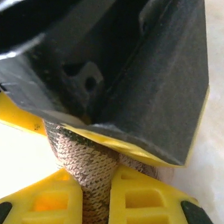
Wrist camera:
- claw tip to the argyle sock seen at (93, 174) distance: 0.9 in.
